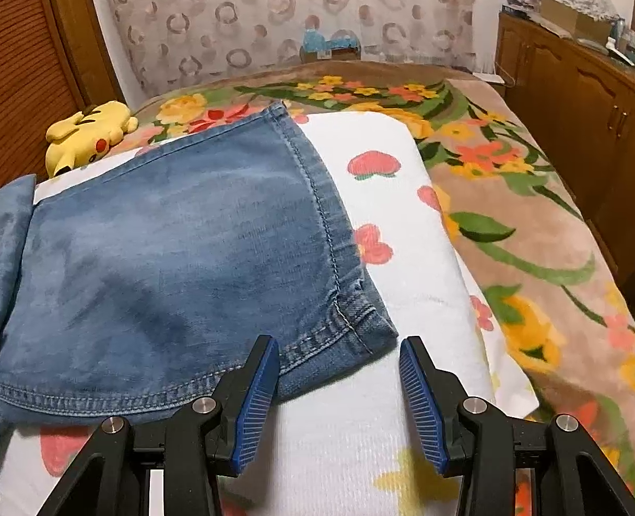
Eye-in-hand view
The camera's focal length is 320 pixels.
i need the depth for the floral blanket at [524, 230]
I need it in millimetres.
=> Approx. 538 mm.
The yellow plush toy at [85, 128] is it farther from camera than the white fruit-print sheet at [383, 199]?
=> Yes.
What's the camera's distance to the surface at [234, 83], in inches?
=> Approx. 45.9 in.
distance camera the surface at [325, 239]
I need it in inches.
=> Approx. 6.8 in.
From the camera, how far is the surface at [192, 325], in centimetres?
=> Approx. 14.8 cm.
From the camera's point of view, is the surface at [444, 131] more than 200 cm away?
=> No.
